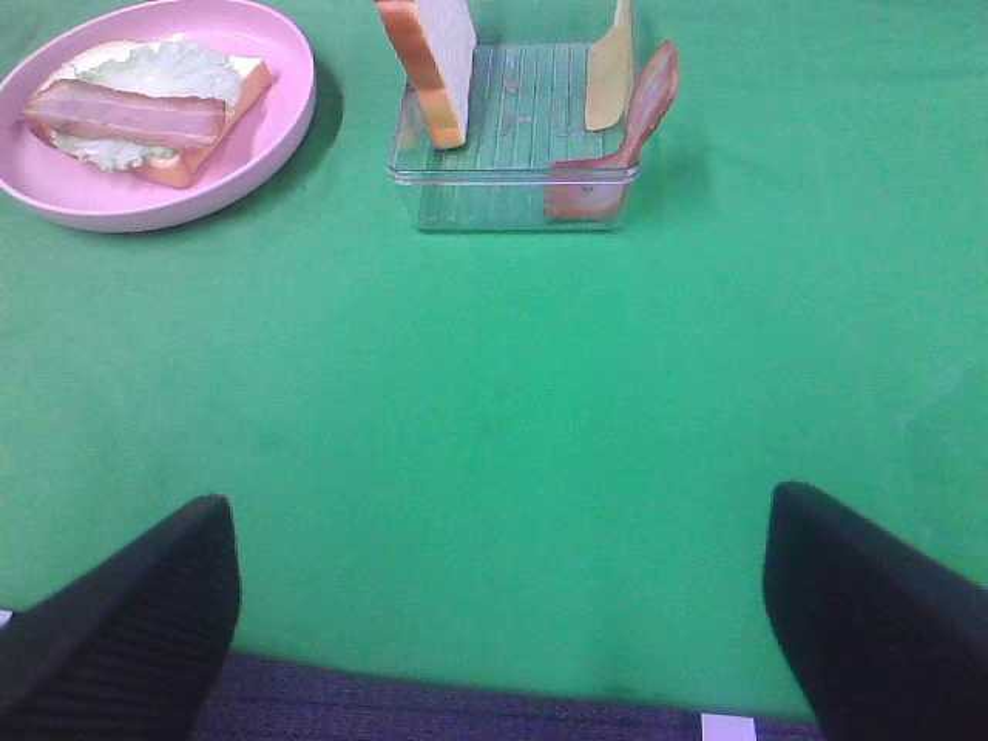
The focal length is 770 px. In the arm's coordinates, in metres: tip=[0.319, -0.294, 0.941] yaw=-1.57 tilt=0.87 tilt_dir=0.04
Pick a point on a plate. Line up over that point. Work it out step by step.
Plate: pixel (73, 193)
Going straight down, the gripper lands at: (503, 680)
Error right in the image ~ -0.255 m
Error up in the image ~ 0.274 m
Image right, in the arm's axes = (cos(yaw), sin(yaw)) = (cos(-1.57), sin(-1.57)) = (0.001, -1.000)
Image up, in the arm's axes = (-sin(yaw), cos(yaw)) = (1.000, 0.001)
Move = error right * image right + error up * image up = -0.255 * (0.001, -1.000) + 0.274 * (1.000, 0.001) = (0.274, 0.255) m
Target = tip + move = (0.319, -0.294) + (0.274, 0.255) = (0.593, -0.039) m
Length of the move = sqrt(0.274**2 + 0.255**2) = 0.374 m
Lined up before the move (within 0.02 m)? 0.374 >= 0.02, so no
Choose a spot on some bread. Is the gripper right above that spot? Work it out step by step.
Bread: pixel (429, 31)
Going straight down, the gripper lands at: (503, 680)
Error right in the image ~ -0.036 m
Error up in the image ~ 0.317 m
Image right, in the arm's axes = (cos(yaw), sin(yaw)) = (cos(-1.57), sin(-1.57)) = (0.001, -1.000)
Image up, in the arm's axes = (-sin(yaw), cos(yaw)) = (1.000, 0.001)
Move = error right * image right + error up * image up = -0.036 * (0.001, -1.000) + 0.317 * (1.000, 0.001) = (0.317, 0.036) m
Target = tip + move = (0.319, -0.294) + (0.317, 0.036) = (0.636, -0.258) m
Length of the move = sqrt(0.317**2 + 0.036**2) = 0.319 m
Lined up (within 0.02 m)? 0.319 >= 0.02, so no
